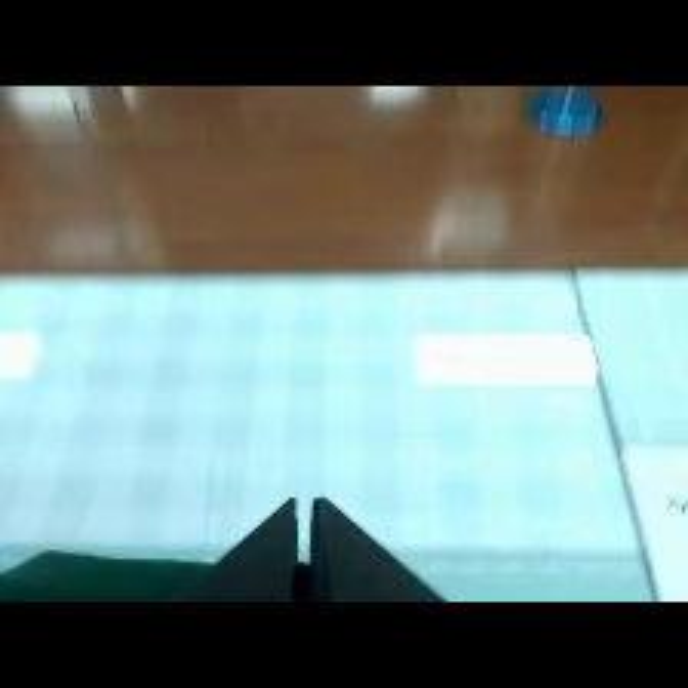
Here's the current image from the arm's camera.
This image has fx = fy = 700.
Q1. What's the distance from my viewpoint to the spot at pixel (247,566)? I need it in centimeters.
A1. ~14.6 centimeters

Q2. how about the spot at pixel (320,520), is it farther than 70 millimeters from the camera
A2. Yes

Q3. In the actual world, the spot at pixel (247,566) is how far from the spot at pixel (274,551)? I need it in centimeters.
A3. ~1.1 centimeters

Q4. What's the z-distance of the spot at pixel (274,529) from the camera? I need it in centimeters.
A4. ~16.9 centimeters

